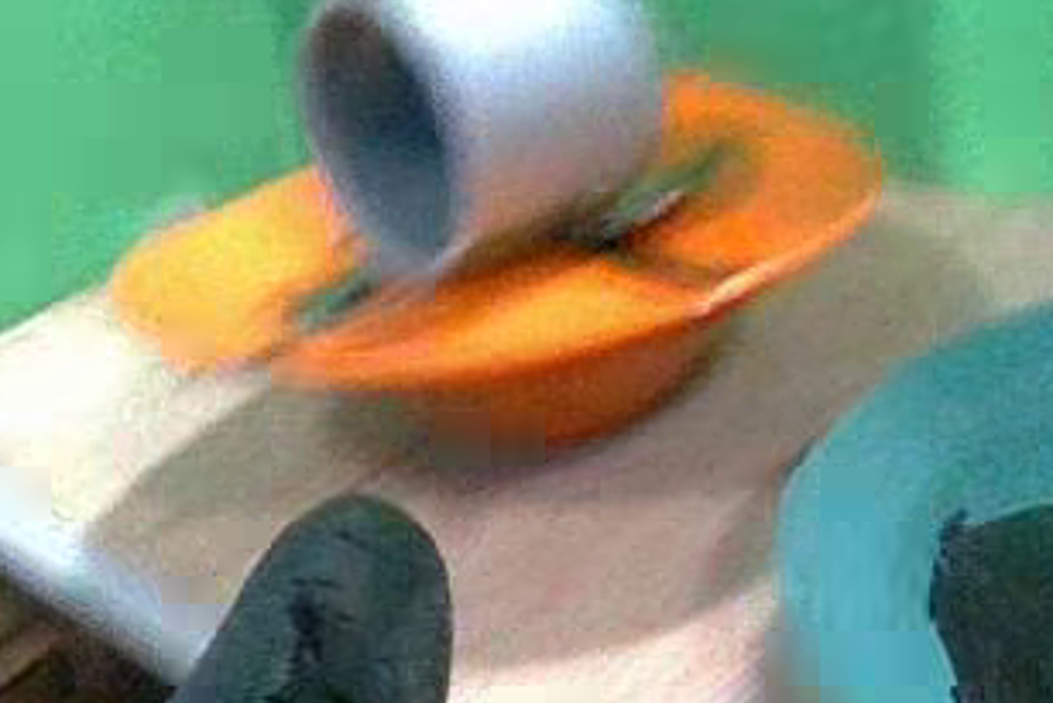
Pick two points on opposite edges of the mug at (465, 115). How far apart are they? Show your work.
Actual size ~ 10.2 cm
Endpoints: (315, 153), (658, 68)
Apparent size = sqrt((658 - 315)**2 + (153 - 68)**2) = 353 px
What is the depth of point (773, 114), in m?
0.431
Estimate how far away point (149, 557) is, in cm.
40.6
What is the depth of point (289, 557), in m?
0.091
